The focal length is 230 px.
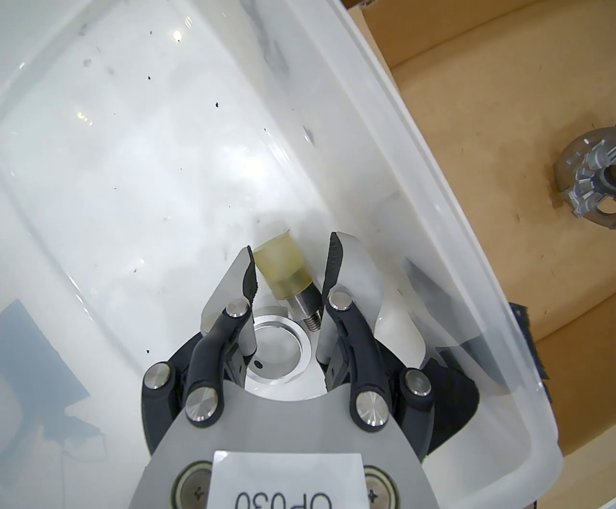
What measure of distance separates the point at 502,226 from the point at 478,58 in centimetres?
9.8

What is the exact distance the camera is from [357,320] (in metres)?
0.080

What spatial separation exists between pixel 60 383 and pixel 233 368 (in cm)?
20.1

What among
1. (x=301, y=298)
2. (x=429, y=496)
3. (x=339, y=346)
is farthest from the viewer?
(x=301, y=298)

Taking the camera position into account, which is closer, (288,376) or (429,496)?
(429,496)

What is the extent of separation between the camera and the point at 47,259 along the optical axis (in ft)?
0.509

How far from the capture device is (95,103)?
0.438 feet

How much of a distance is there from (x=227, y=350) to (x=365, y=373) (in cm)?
4.2

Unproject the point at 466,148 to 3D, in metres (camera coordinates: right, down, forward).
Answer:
(0.099, -0.058, 0.129)

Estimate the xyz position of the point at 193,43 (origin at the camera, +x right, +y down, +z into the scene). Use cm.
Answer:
(-5.7, -11.4, 12.4)

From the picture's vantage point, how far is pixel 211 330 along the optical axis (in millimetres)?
79

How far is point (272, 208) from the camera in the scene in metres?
0.140

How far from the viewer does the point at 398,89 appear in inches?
4.52

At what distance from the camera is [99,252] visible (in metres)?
0.152

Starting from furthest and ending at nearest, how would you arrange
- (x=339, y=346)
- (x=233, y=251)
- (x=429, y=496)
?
(x=233, y=251) → (x=339, y=346) → (x=429, y=496)

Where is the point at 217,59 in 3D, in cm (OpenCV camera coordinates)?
(-4.3, -10.5, 12.5)

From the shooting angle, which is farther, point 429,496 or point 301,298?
point 301,298

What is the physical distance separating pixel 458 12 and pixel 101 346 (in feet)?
0.925

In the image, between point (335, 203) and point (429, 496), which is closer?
point (429, 496)

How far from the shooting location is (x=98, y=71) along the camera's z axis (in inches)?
5.11

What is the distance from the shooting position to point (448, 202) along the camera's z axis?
62 mm

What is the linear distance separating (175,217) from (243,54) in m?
0.098
